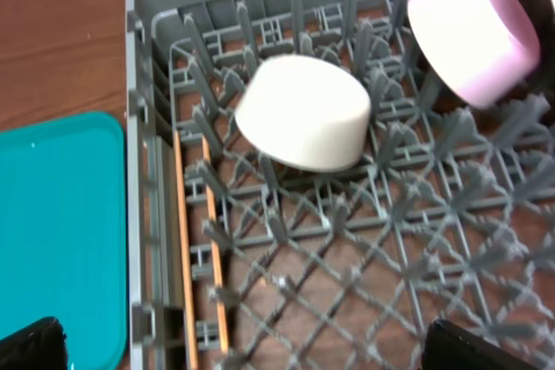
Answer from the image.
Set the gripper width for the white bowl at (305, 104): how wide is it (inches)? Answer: 4.0 in
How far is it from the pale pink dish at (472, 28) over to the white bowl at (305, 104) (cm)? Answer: 13.4 cm
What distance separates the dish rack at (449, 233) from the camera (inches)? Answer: 13.2 in
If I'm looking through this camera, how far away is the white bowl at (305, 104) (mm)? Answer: 281 mm
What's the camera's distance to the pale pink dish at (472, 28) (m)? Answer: 0.275 m
